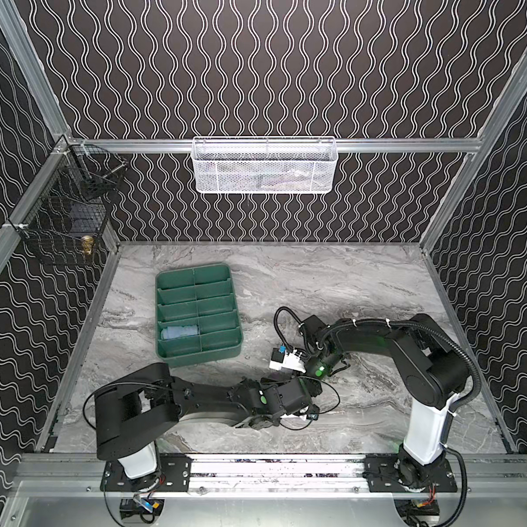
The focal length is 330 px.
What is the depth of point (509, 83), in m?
0.828
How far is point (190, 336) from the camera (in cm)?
93.3
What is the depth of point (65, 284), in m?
0.966
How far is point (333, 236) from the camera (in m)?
1.252
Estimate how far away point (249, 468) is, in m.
0.779
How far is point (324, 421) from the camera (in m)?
0.839
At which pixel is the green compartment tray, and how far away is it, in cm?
(203, 296), 102.4 cm
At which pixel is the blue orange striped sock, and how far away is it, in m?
(176, 330), 0.947 m
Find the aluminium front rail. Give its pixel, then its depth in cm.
(234, 477), 76.7 cm
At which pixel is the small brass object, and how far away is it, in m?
(86, 241), 0.831 m
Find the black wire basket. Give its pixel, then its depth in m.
(68, 215), 0.939 m
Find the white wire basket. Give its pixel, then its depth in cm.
(271, 165), 104.0 cm
